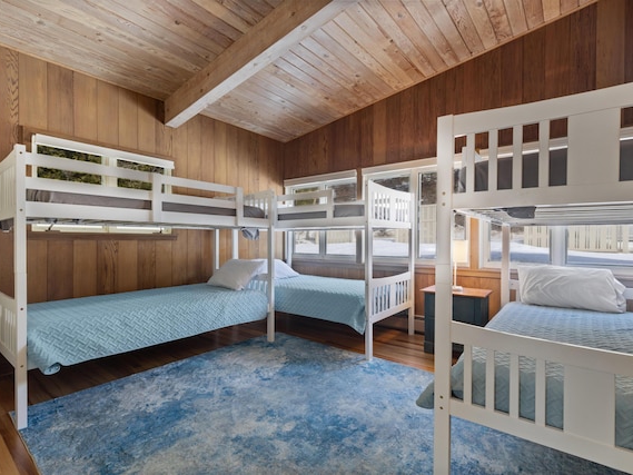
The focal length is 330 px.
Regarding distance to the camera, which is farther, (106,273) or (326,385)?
(106,273)

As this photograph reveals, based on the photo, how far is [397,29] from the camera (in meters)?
2.83

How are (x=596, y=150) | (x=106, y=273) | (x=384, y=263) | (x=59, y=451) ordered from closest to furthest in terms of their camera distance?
(x=596, y=150)
(x=59, y=451)
(x=106, y=273)
(x=384, y=263)

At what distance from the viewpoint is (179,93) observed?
11.2ft

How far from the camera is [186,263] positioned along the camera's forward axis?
3919mm

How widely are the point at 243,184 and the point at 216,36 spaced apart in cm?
201

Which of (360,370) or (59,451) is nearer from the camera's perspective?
(59,451)

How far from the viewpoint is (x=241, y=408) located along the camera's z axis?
81.0 inches

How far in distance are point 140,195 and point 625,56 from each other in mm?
3931

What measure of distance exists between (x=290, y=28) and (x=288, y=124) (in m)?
2.05

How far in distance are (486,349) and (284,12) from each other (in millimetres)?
2510

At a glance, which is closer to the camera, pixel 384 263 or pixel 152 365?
pixel 152 365

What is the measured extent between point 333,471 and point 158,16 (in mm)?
3082

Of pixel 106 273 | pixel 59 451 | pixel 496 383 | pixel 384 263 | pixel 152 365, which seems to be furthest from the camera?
pixel 384 263

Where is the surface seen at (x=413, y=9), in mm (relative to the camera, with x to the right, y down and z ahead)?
(763, -1794, 2619)

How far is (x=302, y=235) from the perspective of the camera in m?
4.93

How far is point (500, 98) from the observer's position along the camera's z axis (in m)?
3.17

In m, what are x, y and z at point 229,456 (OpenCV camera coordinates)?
(-0.42, 1.06, 1.62)

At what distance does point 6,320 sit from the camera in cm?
213

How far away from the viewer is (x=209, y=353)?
3.03 m

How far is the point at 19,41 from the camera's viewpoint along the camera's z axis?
2616 mm

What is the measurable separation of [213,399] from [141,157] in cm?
255

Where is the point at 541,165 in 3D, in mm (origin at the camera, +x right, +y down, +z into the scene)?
(821, -264, 1208)
